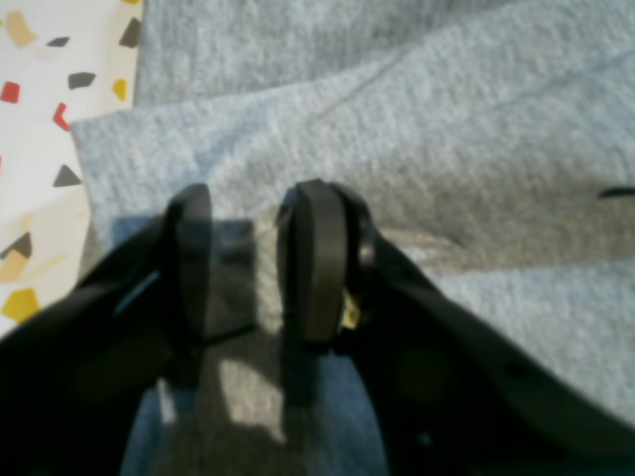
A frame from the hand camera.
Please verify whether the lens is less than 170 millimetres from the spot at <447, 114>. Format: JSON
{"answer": true}

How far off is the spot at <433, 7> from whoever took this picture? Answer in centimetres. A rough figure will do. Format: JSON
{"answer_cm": 14}

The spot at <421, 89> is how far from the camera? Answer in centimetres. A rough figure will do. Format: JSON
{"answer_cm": 12}

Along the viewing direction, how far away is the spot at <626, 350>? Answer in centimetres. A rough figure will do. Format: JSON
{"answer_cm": 11}

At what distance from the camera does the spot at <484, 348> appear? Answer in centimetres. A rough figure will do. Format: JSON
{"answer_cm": 7}

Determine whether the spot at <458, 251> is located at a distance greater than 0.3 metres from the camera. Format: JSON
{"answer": false}

